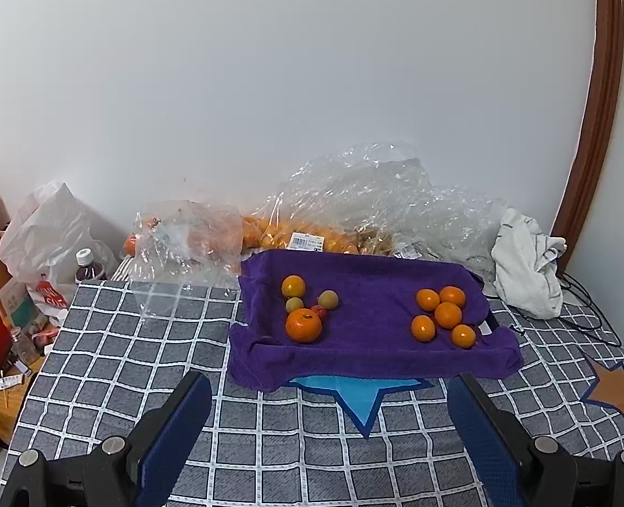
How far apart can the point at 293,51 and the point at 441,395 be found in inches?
22.55

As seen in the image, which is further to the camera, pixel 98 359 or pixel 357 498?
pixel 98 359

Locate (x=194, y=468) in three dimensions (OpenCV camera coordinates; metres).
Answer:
(-0.110, 0.189, 0.241)

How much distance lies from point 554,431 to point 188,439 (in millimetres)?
406

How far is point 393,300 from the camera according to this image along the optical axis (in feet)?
1.57

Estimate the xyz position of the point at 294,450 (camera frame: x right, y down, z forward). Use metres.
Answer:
(-0.019, 0.180, 0.269)

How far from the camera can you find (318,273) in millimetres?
509

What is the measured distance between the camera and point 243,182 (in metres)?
0.62

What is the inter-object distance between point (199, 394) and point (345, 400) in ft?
0.87

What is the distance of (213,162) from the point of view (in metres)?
0.59

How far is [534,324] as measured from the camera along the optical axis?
1.495 feet

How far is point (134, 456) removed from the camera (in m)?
0.06

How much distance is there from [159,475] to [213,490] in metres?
0.22

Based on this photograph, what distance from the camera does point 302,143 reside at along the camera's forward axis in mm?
589

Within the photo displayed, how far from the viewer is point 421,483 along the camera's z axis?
24.3 centimetres

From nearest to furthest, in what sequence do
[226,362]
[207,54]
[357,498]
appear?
[357,498] → [226,362] → [207,54]

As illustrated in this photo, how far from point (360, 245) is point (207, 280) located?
10.62 inches

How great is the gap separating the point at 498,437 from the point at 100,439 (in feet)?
1.10

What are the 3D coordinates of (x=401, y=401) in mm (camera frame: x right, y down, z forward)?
(97, 161, 331)

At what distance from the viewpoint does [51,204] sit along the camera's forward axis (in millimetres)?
442

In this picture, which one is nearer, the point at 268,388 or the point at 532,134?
the point at 268,388

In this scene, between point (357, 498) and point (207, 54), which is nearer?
point (357, 498)

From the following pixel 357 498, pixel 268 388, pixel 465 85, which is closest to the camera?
pixel 357 498
